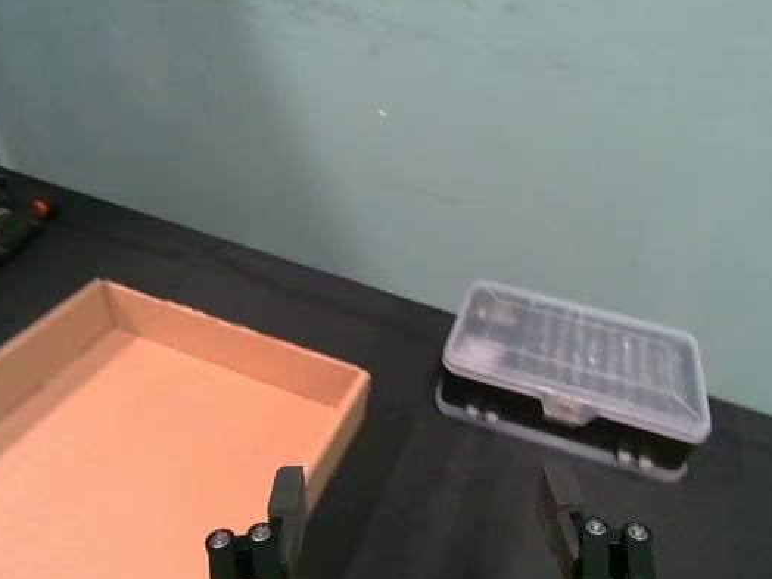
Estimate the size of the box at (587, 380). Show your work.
Real span ≈ 15.3 cm
Edge pixels: (449, 340), (709, 416)
Span in the image = √((709 - 449)² + (416 - 340)²) = 271 px
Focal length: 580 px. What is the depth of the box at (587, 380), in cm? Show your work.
Distance from the camera = focal length · real span / span in the image = 580 · 15.3 / 271 = 32.7 cm
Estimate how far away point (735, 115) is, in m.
0.522
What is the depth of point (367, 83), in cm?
65.7
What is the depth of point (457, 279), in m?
0.752
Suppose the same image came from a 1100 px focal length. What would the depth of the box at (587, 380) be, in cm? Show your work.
Distance from the camera = focal length · real span / span in the image = 1100 · 15.3 / 271 = 62.1 cm
